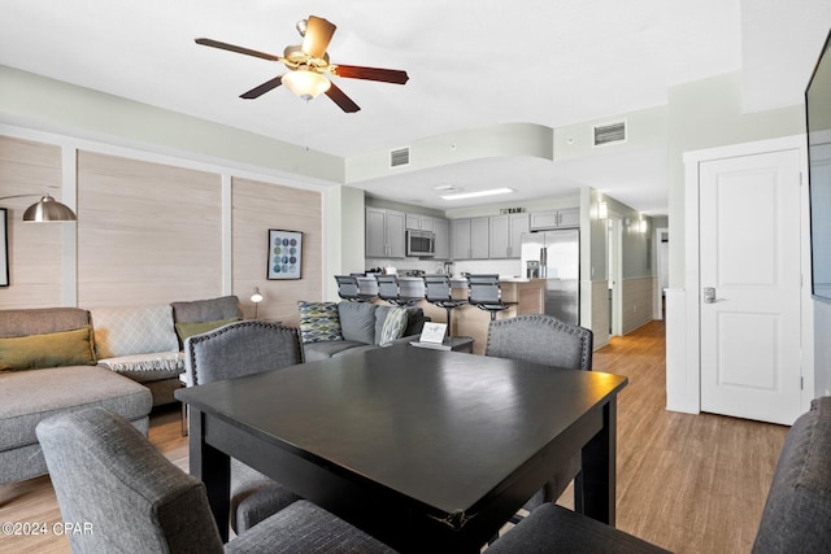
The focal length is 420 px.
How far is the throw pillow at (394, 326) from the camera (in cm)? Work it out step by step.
Endpoints: (396, 306), (384, 345)
True span ~ 36.6 cm
Span in the image = sqrt((396 - 384)**2 + (345 - 306)**2) = 41 px
Distance from the camera = focal length * true span / span in the image = 420 * 36.6 / 41 = 374.9 cm
